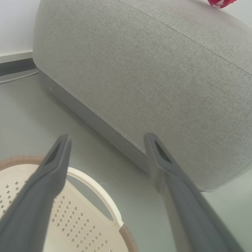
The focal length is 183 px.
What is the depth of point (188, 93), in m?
0.29
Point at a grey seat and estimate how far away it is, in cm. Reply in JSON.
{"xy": [170, 77], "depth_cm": 29.8}
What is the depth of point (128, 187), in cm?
45.9
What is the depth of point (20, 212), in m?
0.06
